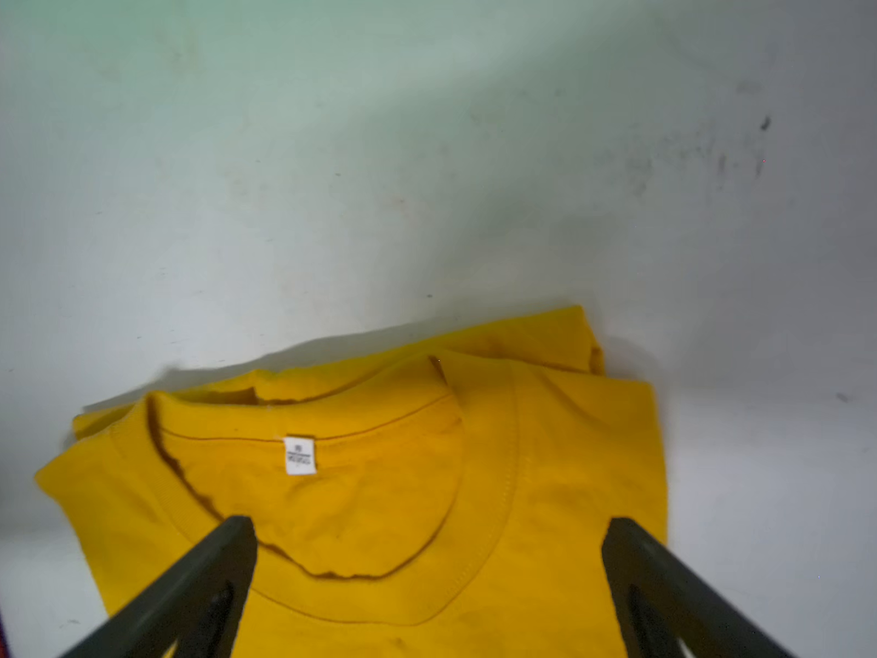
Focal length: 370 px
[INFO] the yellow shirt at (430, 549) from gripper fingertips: 0.065 metres
